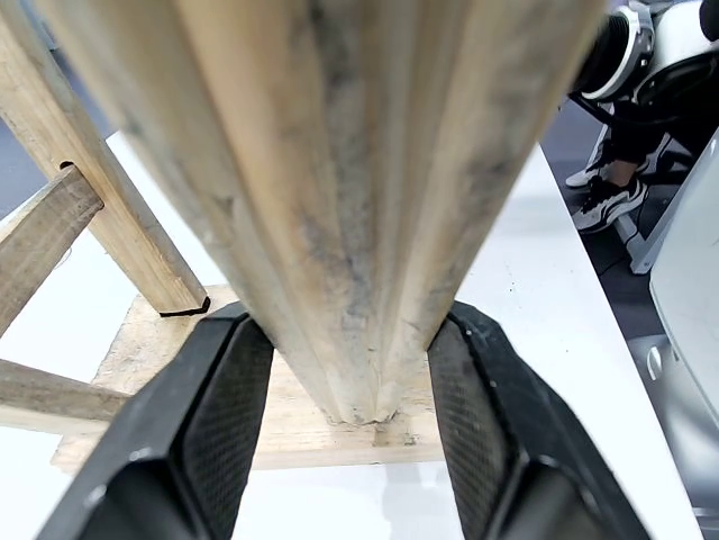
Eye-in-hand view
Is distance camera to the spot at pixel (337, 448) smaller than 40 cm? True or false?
True
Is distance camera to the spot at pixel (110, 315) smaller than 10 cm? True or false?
False
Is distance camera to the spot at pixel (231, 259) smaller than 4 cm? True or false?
False
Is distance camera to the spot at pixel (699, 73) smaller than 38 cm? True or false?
True
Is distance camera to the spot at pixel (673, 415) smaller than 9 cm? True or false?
False
